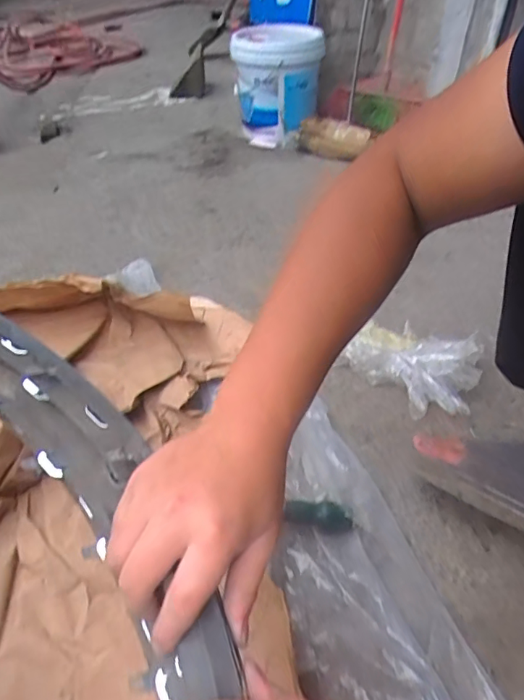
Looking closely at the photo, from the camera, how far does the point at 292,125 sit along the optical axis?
1.368 meters

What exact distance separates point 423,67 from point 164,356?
3.744 feet

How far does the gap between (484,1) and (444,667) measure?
4.313 ft

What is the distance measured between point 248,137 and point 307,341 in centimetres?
126.5

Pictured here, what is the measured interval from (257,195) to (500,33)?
0.669 m

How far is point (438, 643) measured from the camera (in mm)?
498

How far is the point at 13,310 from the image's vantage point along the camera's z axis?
2.590 feet

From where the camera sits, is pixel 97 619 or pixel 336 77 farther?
pixel 336 77

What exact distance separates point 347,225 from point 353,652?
391 millimetres

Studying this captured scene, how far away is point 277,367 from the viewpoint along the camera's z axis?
331 mm

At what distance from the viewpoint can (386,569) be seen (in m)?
0.561

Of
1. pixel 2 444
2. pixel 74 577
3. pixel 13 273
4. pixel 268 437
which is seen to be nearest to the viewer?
pixel 268 437

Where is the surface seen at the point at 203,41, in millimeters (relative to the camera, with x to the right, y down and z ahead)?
(-191, -998, 1627)

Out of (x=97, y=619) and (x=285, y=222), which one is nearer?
(x=97, y=619)

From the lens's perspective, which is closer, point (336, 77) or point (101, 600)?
point (101, 600)

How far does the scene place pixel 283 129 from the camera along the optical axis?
136.3 cm

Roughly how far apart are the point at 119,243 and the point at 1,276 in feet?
0.814

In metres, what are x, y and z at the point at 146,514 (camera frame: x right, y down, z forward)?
(-0.068, 0.097, 0.297)

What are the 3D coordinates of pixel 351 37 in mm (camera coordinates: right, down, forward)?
(247, -863, 1389)

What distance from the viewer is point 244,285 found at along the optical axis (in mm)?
955

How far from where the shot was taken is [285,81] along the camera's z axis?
1260 mm

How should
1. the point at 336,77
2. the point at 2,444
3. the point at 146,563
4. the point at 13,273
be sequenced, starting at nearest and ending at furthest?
the point at 146,563 < the point at 2,444 < the point at 13,273 < the point at 336,77

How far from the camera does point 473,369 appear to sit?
725 mm
